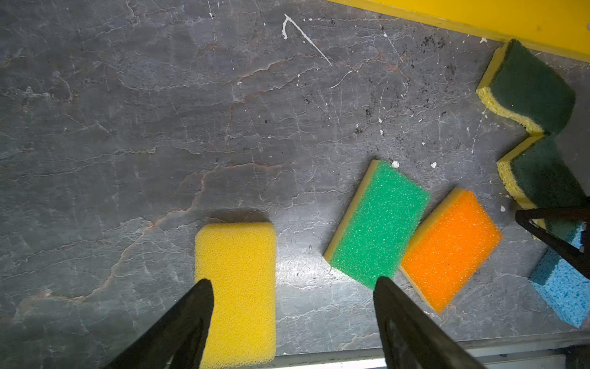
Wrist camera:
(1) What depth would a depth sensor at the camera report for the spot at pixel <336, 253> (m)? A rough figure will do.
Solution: Around 0.20 m.
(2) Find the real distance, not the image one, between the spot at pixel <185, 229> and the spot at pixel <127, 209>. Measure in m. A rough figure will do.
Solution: Looks like 0.05 m.
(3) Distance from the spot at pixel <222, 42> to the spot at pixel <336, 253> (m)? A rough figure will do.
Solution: The distance is about 0.23 m.
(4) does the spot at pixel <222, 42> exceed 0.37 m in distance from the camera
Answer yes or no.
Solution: No
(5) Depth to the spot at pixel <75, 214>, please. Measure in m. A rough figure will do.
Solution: Depth: 0.19 m.
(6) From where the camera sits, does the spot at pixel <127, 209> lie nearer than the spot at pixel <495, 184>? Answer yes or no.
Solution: Yes
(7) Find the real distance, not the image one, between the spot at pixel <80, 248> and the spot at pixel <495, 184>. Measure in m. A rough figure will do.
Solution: Looks like 0.46 m.
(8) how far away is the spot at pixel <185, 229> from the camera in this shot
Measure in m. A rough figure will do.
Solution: Somewhere near 0.20 m.
